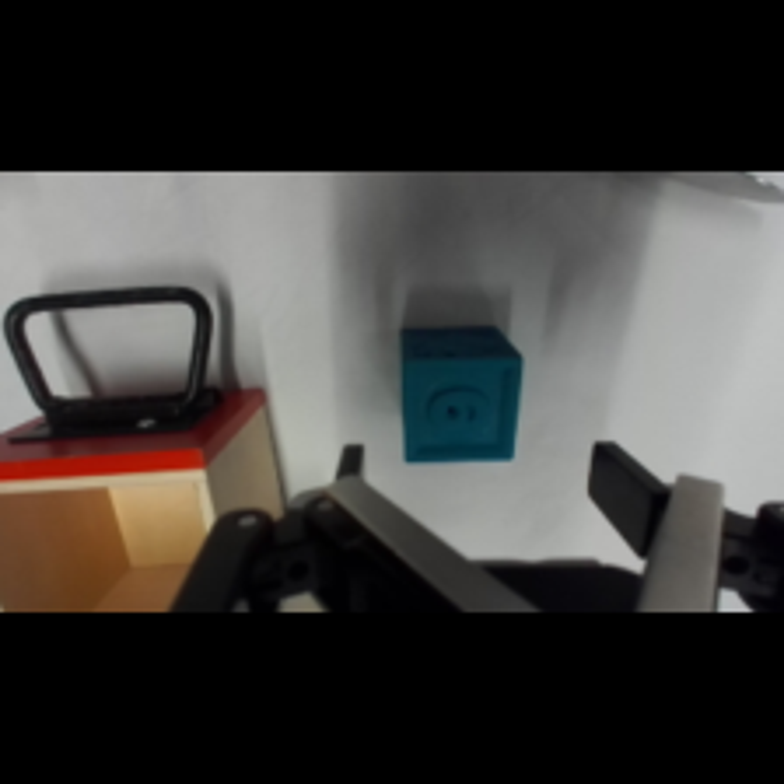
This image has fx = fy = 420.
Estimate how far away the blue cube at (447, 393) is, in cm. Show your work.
Physical size ≈ 5.2 cm
Edges: (404, 393), (519, 393)
Size in the image = 519 − 404 = 115 px
Depth = focal length × physical size / size in the image = 420 × 5.2 / 115 = 19.0 cm
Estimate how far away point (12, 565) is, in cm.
20.1
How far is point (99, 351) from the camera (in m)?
0.237
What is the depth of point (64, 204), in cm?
20.8
